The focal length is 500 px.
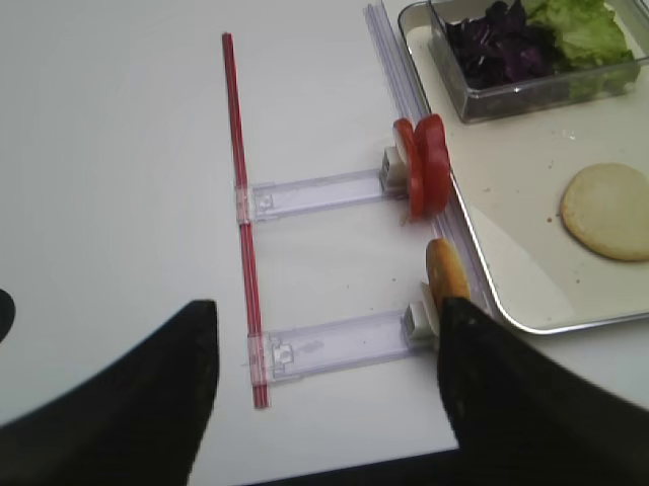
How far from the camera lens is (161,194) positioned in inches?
17.98

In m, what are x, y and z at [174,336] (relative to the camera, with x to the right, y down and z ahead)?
(-0.029, 0.023, 0.096)

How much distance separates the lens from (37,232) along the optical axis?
44.4cm

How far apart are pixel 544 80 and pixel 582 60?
0.064m

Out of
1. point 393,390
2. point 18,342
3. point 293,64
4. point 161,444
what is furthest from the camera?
point 293,64

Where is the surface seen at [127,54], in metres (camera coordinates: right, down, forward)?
(-0.217, -0.181, 0.547)

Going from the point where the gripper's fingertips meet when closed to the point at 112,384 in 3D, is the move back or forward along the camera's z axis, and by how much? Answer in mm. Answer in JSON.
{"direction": "back", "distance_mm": 42}

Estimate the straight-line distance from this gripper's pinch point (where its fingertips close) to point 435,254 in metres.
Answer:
0.221

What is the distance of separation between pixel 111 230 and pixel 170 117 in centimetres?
13.1

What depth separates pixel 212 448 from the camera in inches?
13.87

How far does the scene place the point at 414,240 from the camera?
16.58 inches

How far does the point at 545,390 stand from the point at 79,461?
6.4 centimetres

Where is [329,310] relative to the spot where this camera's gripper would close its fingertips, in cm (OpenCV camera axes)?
(0.2, 4.4, 27.5)

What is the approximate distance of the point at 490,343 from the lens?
0.092 m

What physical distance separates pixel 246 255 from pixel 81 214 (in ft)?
0.523

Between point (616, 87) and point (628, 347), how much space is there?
24.8 centimetres

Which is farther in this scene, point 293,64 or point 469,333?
point 293,64

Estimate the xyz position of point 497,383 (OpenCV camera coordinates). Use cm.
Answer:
(2.9, 2.8, 8.5)

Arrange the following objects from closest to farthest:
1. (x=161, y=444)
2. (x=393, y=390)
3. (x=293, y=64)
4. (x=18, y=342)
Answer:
(x=161, y=444) < (x=393, y=390) < (x=18, y=342) < (x=293, y=64)

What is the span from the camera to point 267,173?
462mm

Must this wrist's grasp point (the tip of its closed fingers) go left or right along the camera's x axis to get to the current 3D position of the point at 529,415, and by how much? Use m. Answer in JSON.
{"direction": "right", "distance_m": 0.029}

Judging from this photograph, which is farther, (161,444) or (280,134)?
(280,134)

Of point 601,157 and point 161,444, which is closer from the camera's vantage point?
point 161,444

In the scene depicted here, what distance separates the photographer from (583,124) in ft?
1.538

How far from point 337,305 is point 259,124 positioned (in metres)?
0.203

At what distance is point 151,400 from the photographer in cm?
8.0

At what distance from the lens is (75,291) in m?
0.415
